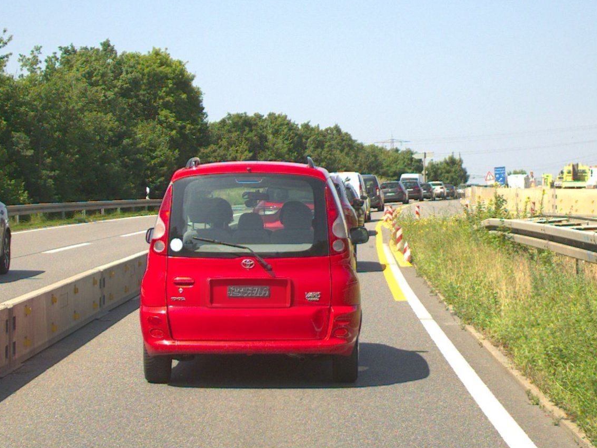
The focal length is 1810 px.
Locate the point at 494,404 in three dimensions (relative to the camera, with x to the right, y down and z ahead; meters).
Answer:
(1.35, 1.23, 12.47)

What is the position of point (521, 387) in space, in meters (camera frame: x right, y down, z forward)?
(1.65, 1.20, 13.46)

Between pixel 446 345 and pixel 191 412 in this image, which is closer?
pixel 191 412

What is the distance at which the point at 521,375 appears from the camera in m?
14.1

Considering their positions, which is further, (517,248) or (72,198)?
(72,198)

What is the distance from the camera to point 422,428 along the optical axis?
11.3m

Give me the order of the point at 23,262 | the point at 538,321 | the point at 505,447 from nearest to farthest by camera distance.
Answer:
the point at 505,447 → the point at 538,321 → the point at 23,262

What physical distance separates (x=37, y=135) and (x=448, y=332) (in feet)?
187

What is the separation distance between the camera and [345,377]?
42.9 ft

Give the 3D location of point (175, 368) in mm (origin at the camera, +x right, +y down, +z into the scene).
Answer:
(-890, 1037, 13131)

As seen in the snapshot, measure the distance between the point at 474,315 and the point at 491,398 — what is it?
19.7 feet

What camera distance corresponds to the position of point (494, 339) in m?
16.9

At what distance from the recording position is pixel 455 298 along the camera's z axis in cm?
2280

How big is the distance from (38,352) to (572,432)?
556 cm

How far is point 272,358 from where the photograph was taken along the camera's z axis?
1279 cm

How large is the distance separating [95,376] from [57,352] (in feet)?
6.59

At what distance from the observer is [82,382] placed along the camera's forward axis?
45.5ft

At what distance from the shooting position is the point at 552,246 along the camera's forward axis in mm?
21816

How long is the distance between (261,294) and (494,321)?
5.23 meters

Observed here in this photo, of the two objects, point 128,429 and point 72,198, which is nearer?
point 128,429

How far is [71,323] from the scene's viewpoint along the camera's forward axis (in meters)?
16.6

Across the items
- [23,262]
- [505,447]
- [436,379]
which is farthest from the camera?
[23,262]

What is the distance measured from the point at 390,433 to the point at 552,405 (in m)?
1.60
